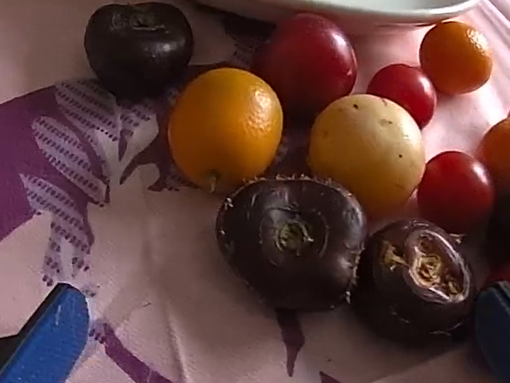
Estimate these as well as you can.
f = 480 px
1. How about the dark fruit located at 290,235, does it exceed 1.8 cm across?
yes
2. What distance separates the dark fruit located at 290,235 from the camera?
around 132 mm
